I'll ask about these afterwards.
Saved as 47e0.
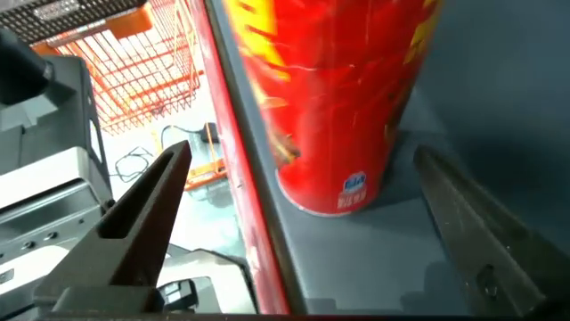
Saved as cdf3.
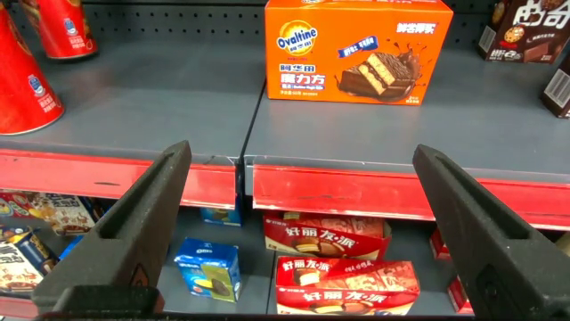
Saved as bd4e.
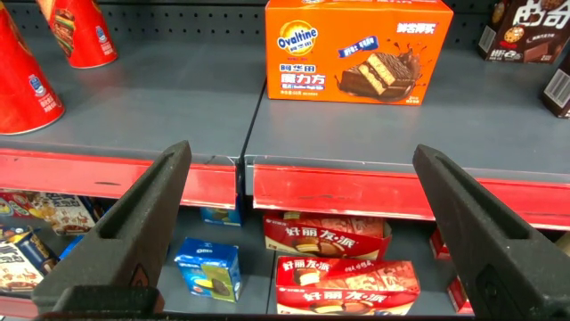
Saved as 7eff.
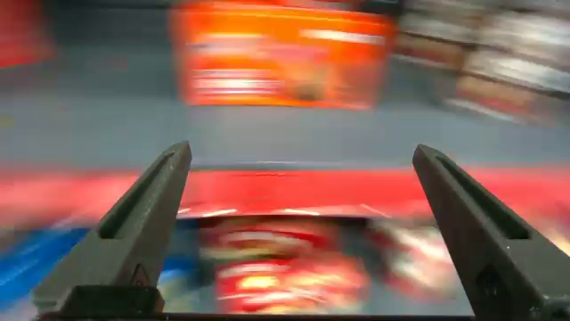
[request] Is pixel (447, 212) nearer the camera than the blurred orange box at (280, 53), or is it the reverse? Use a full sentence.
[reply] Depth-wise, of pixel (447, 212) and the blurred orange box at (280, 53), the nearer is pixel (447, 212).
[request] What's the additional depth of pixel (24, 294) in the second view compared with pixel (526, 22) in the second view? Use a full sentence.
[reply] From the camera, pixel (24, 294) in the second view is more distant than pixel (526, 22) in the second view by 16.4 cm.
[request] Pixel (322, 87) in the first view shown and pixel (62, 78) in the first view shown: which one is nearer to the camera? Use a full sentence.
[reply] Comparing how far pixel (322, 87) in the first view shown and pixel (62, 78) in the first view shown are from the camera, the nearer is pixel (322, 87) in the first view shown.
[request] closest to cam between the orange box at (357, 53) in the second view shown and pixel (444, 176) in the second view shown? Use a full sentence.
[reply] Depth-wise, of the orange box at (357, 53) in the second view shown and pixel (444, 176) in the second view shown, the nearer is pixel (444, 176) in the second view shown.
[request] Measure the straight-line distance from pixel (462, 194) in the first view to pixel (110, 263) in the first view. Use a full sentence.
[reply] The vector from pixel (462, 194) in the first view to pixel (110, 263) in the first view has a length of 10.0 cm.
